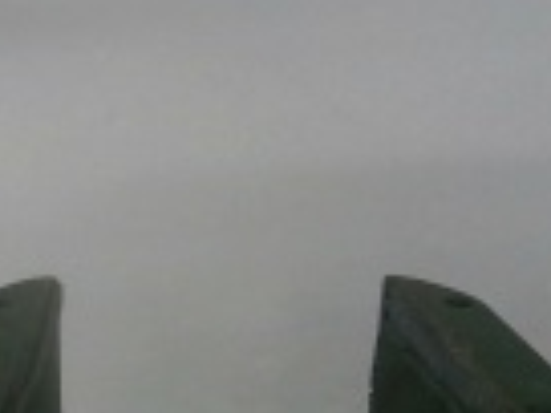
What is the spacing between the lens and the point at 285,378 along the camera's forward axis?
0.142m

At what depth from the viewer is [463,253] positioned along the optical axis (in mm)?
153

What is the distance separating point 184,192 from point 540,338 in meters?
0.068

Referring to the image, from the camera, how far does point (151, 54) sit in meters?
0.192

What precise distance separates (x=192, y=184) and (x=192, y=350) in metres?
0.036

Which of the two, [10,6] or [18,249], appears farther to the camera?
[10,6]

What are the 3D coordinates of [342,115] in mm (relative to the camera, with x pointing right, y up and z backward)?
(12, 17, -175)

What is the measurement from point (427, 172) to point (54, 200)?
7.0cm

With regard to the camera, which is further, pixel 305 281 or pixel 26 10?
pixel 26 10

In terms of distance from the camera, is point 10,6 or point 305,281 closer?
point 305,281

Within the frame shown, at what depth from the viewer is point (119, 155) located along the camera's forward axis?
0.175 meters

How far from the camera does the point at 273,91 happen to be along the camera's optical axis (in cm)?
18.1

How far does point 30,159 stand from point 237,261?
52mm

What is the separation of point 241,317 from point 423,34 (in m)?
0.072

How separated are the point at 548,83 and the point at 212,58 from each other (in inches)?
2.57

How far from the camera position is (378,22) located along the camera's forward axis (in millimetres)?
189

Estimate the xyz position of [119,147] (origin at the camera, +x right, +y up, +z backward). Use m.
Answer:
(-0.032, 0.012, -0.177)

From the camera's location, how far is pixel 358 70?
18.1 centimetres

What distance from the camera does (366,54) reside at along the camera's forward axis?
184 mm

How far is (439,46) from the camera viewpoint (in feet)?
0.599

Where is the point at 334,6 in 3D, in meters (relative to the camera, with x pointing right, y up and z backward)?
(0.011, 0.042, -0.194)
